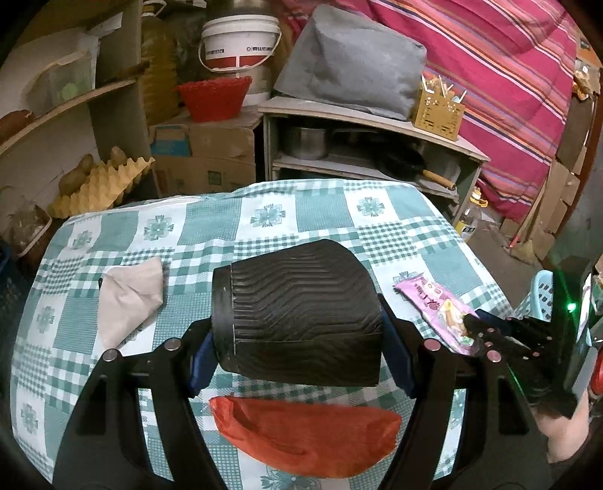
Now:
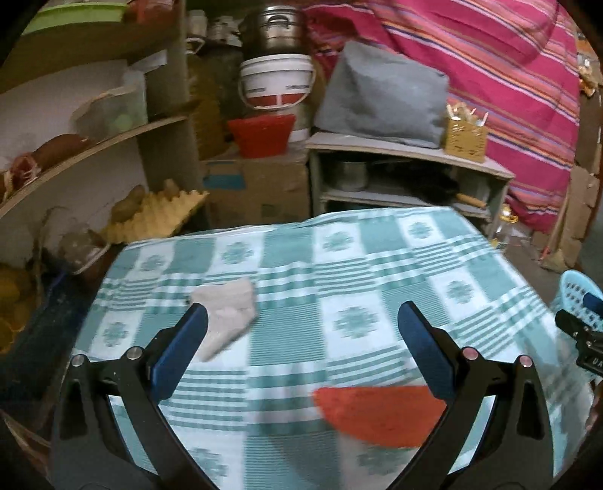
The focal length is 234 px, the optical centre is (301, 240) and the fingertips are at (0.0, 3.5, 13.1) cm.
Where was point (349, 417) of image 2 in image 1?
[249, 434]
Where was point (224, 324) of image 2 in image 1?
[126, 312]
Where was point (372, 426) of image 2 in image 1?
[278, 447]
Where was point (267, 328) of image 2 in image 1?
[173, 317]
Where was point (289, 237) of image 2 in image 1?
[213, 209]
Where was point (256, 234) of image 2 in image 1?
[180, 206]
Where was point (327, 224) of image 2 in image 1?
[258, 195]
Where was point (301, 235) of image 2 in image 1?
[226, 207]
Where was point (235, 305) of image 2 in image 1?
[140, 290]
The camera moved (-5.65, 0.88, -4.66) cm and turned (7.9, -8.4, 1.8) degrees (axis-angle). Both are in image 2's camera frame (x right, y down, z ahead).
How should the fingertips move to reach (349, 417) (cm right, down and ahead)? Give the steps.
Same point in image 1: (249, 434)
Lens distortion: too large to triangulate
Estimated depth ≈ 15.3 cm
Right of the camera ≈ 4.1 cm
Down from the camera ≈ 15.1 cm
Offset = (right, down, depth) − fingertips = (4.1, 15.1, 15.3) − (0.0, 3.5, 13.1) = (4.1, 11.6, 2.2) cm
Between the fingers? no
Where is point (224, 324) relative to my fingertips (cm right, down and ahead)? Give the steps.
Same point in image 1: (126, 312)
Lens distortion: too large to triangulate
Estimated depth ≈ 22.6 cm
Right of the camera ≈ -8.2 cm
Down from the camera ≈ 9.0 cm
Offset = (right, down, depth) − fingertips = (-8.2, 9.0, 22.6) − (0.0, 3.5, 13.1) = (-8.2, 5.5, 9.5) cm
Between the fingers? no
